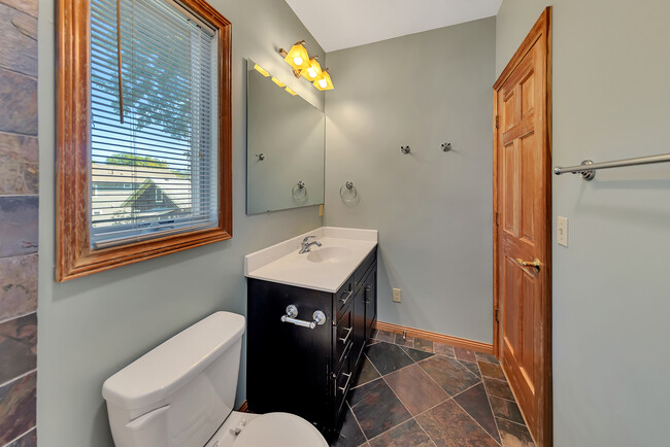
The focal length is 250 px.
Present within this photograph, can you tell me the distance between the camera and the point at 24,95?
0.63 meters

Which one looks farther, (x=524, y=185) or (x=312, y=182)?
(x=312, y=182)

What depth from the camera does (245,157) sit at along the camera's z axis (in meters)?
1.41

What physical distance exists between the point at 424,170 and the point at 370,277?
1.02 meters

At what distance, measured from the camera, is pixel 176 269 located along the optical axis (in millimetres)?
1043

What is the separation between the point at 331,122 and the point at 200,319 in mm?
1958

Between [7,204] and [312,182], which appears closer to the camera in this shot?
[7,204]

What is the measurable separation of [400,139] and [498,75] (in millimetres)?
798

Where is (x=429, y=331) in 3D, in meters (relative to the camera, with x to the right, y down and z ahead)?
(0.83, 0.95, 2.17)

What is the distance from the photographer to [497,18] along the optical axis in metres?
1.83

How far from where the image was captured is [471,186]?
77.5 inches

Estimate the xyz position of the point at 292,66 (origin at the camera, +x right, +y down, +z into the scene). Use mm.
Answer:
(-308, -1133, 1774)

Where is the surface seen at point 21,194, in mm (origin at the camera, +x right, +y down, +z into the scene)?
(-805, -75, 631)

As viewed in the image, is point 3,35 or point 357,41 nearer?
point 3,35

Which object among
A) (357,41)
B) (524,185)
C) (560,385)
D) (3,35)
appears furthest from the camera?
(357,41)

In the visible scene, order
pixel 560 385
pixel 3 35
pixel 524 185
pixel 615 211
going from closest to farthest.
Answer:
1. pixel 3 35
2. pixel 615 211
3. pixel 560 385
4. pixel 524 185

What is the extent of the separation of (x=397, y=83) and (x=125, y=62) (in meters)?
1.92

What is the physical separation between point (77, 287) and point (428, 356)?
84.3 inches

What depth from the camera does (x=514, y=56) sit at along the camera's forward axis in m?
1.44

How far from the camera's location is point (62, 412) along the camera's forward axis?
0.72 m

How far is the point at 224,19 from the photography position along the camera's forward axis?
121 cm

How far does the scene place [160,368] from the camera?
82cm

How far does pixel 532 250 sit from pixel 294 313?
1295mm
